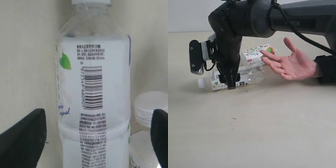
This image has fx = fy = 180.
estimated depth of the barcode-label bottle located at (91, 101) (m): 0.13
